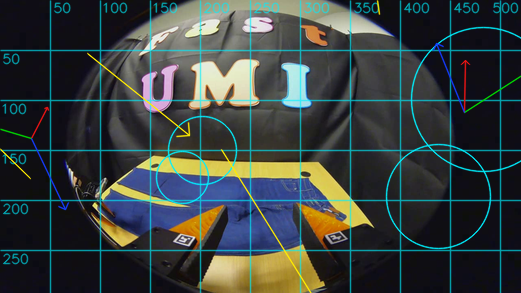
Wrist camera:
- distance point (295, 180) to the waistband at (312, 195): 4.8 inches
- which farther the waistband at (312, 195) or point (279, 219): the waistband at (312, 195)
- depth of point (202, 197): 15.6 inches
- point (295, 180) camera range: 21.7 inches
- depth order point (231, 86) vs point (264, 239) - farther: point (231, 86)
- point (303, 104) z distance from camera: 27.2 inches
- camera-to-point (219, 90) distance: 24.3 inches
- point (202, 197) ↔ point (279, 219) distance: 10.7 inches
